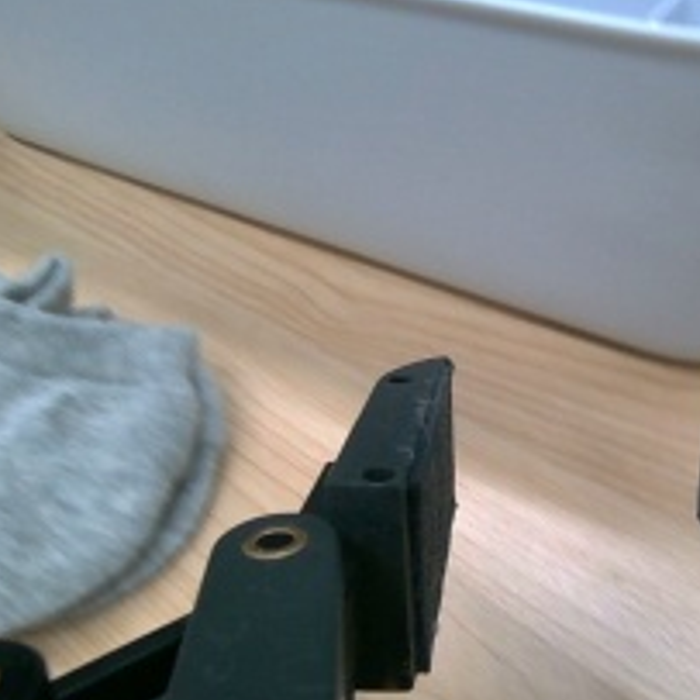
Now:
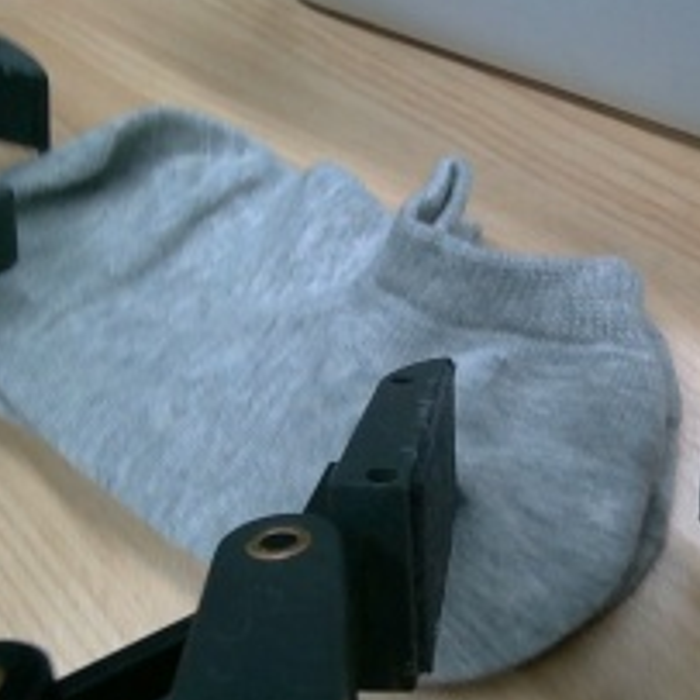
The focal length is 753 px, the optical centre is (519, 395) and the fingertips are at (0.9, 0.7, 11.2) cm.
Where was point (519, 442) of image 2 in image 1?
[71, 454]
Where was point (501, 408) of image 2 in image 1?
[63, 431]
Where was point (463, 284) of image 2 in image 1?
[41, 343]
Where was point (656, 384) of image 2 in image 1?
[189, 412]
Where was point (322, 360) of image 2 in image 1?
out of view
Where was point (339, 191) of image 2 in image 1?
out of view
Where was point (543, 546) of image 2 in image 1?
[68, 527]
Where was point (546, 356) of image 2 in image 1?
[107, 394]
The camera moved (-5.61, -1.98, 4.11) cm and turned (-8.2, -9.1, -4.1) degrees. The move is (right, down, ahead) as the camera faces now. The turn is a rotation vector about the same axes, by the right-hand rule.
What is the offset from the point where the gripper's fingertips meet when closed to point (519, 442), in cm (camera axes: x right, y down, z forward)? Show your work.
In image 1: (71, 454)
Lens distortion: small
With the camera's turn undone = (71, 454) rotated by (8.2, 9.1, 4.1) degrees = (220, 320)
Shift in x = 220 - 519 = -299 px
Pixels from centre = 220 - 519 = -299 px
Depth = (focal length · move right - pixels from centre · move ahead) / shift = (753 · (-5.61) - (-299) · 4.11) / (-299) = (-4224.33 - (-1228.89)) / (-299) = -2995.44 / (-299) = 10.0 cm
Right of the camera = (x - centre x) · depth / focal length = (519 - 519) · 10.0 / 753 = 0.0 cm
Down from the camera = (y - centre y) · depth / focal length = (442 - 395) · 10.0 / 753 = 0.6 cm
Offset = (right, down, depth) - fingertips = (0.0, 0.6, 10.0) - (0.9, 0.7, 11.2) = (-0.9, -0.1, -1.2) cm
Would closing now pinch that exact spot? yes
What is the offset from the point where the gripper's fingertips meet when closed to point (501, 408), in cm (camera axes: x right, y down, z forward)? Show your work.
In image 1: (63, 431)
Lens distortion: small
With the camera's turn undone = (63, 431) rotated by (8.2, 9.1, 4.1) degrees = (214, 298)
Shift in x = 214 - 501 = -287 px
Pixels from centre = 214 - 519 = -305 px
Depth = (focal length · move right - pixels from centre · move ahead) / shift = (753 · (-5.61) - (-305) · 4.11) / (-287) = (-4224.33 - (-1253.55)) / (-287) = -2970.78 / (-287) = 10.4 cm
Right of the camera = (x - centre x) · depth / focal length = (501 - 519) · 10.4 / 753 = -0.2 cm
Down from the camera = (y - centre y) · depth / focal length = (408 - 395) · 10.4 / 753 = 0.2 cm
Offset = (right, down, depth) - fingertips = (-0.2, 0.2, 10.4) - (0.9, 0.7, 11.2) = (-1.1, -0.5, -0.8) cm
Would closing now pinch that exact spot? yes
